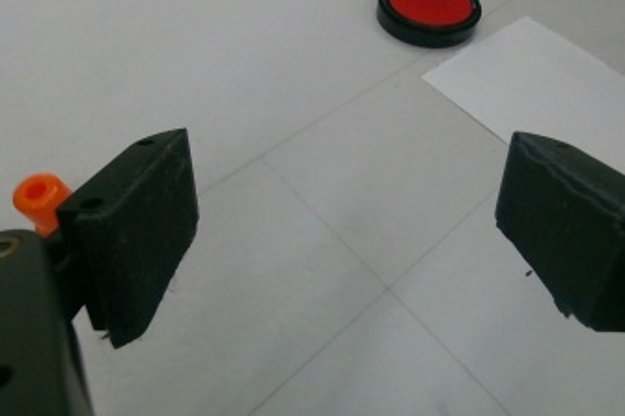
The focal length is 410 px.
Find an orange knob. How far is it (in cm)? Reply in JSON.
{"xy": [41, 191], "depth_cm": 15.4}
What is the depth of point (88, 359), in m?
0.153
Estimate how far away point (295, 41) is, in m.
0.259
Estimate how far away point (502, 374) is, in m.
0.157
